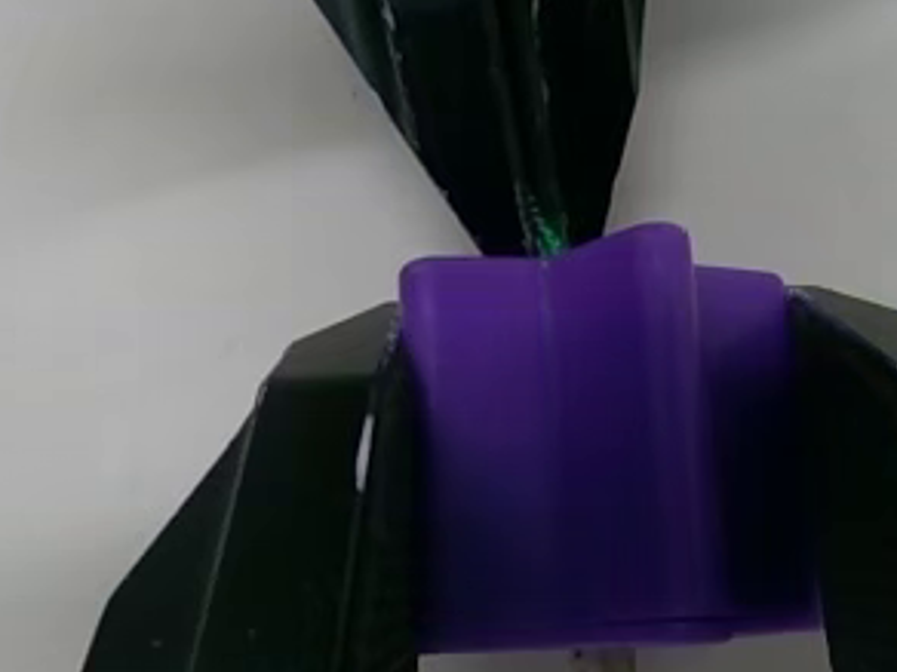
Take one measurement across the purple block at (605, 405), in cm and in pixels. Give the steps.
Real size: about 2.7 cm
Edge pixels: (597, 240), (618, 644)
Size in the image = sqrt((618 - 597)^2 + (644 - 240)^2) = 405 px
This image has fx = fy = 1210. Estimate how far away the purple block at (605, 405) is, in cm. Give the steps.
Depth = focal length * real size / size in the image = 1210 * 2.7 / 405 = 8.1 cm
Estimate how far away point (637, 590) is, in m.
0.079
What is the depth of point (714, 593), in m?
0.079
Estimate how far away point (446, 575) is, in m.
0.082
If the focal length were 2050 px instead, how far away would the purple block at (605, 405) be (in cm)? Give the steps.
Depth = focal length * real size / size in the image = 2050 * 2.7 / 405 = 13.7 cm
